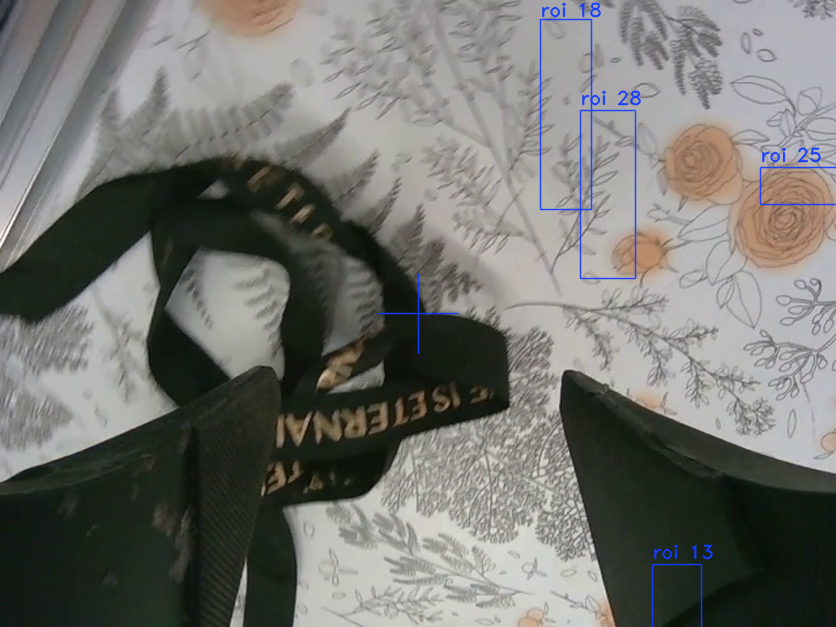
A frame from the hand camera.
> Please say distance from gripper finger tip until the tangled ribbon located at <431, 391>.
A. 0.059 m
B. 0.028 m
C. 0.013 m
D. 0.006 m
A.
